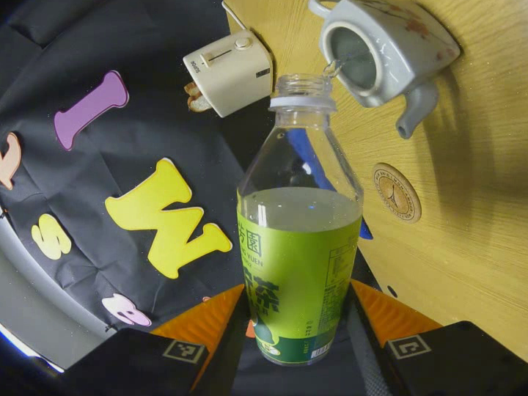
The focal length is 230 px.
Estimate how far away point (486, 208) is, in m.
0.185
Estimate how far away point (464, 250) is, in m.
0.259
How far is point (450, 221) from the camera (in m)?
0.263
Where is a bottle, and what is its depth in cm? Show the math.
Pixel: (298, 188)
Opposite edges: (238, 219), (360, 219)
Apparent span = 360 - 238 = 122 px
Actual span ≈ 5.2 cm
Depth = focal length * actual span / apparent span = 230 * 5.2 / 122 = 9.8 cm
